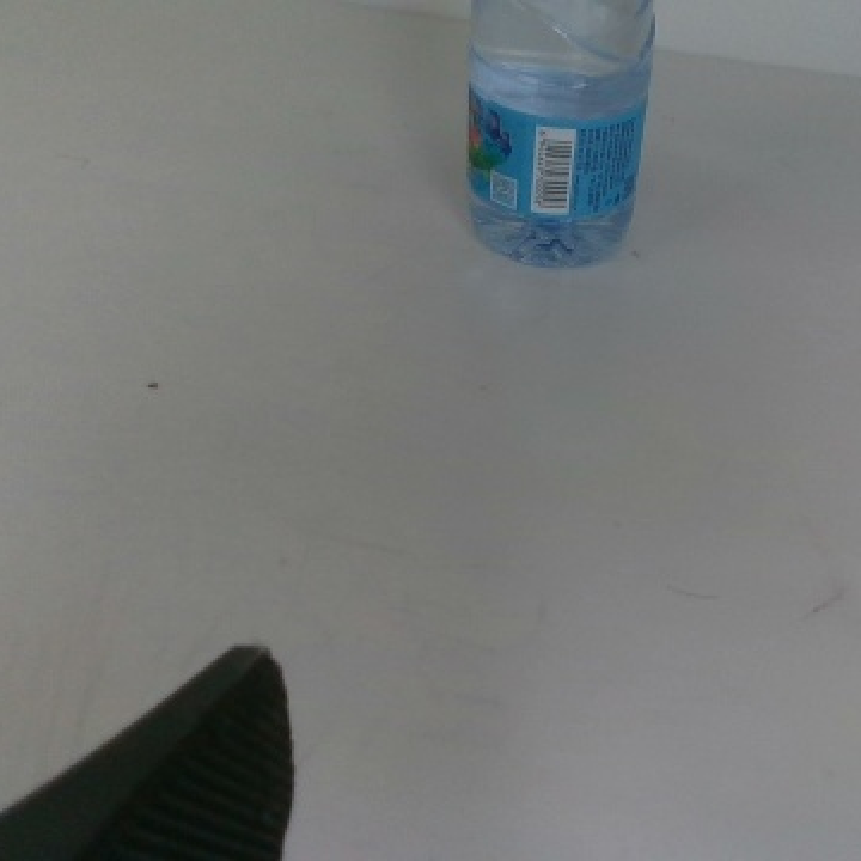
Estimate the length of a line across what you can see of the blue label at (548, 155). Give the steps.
Actual size: about 6.1 cm
Opposite edges: (470, 150), (640, 162)
Size in pixels = sqrt((640 - 470)^2 + (162 - 150)^2) = 170 px
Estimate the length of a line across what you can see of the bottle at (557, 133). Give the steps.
Actual size: about 6.1 cm
Opposite edges: (469, 133), (642, 133)
Size in pixels = 642 - 469 = 173 px
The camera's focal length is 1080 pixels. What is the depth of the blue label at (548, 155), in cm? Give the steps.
Distance from the camera = focal length * actual size / size in pixels = 1080 * 6.1 / 170 = 38.8 cm
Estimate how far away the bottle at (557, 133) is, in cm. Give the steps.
Distance from the camera = focal length * actual size / size in pixels = 1080 * 6.1 / 173 = 38.1 cm
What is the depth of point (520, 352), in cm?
36.4
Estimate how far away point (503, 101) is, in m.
0.367
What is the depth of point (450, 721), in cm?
25.5
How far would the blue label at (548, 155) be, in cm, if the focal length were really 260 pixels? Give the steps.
Distance from the camera = focal length * actual size / size in pixels = 260 * 6.1 / 170 = 9.3 cm
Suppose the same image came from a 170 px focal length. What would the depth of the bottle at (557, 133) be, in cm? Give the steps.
Distance from the camera = focal length * actual size / size in pixels = 170 * 6.1 / 173 = 6.0 cm
